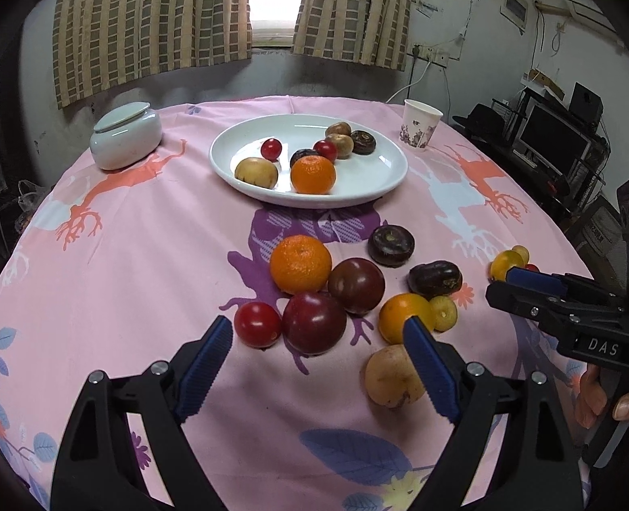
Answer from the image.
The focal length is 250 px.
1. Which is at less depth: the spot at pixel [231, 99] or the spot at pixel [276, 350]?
Pretty sure it's the spot at pixel [276, 350].
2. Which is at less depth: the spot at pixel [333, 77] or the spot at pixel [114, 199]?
Pretty sure it's the spot at pixel [114, 199].
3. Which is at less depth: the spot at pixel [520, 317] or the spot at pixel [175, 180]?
Pretty sure it's the spot at pixel [520, 317].
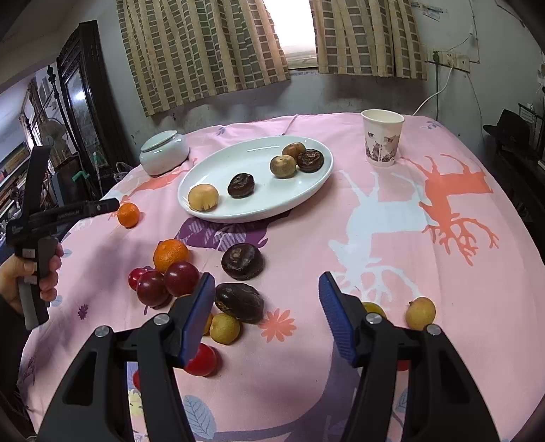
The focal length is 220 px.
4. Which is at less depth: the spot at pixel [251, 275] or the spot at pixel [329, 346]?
Pretty sure it's the spot at pixel [329, 346].
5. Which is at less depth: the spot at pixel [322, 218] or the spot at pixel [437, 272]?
Pretty sure it's the spot at pixel [437, 272].
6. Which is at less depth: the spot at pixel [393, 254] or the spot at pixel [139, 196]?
Pretty sure it's the spot at pixel [393, 254].
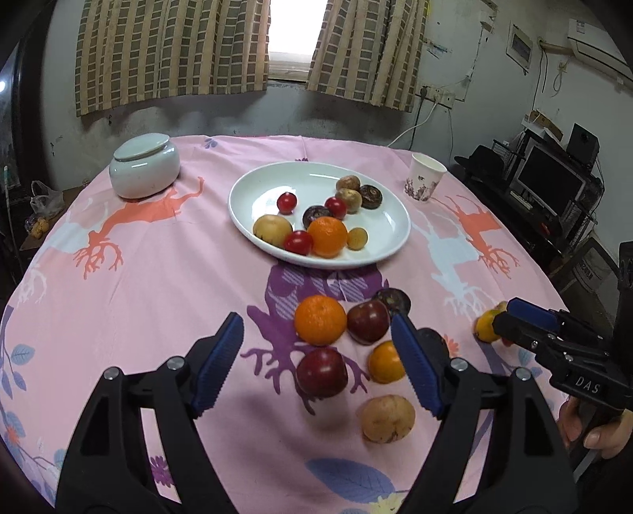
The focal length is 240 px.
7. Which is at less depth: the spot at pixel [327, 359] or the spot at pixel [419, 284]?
Pretty sure it's the spot at pixel [327, 359].
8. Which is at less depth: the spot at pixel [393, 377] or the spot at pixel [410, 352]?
Pretty sure it's the spot at pixel [410, 352].
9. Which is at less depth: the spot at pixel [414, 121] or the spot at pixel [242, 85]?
Pretty sure it's the spot at pixel [242, 85].
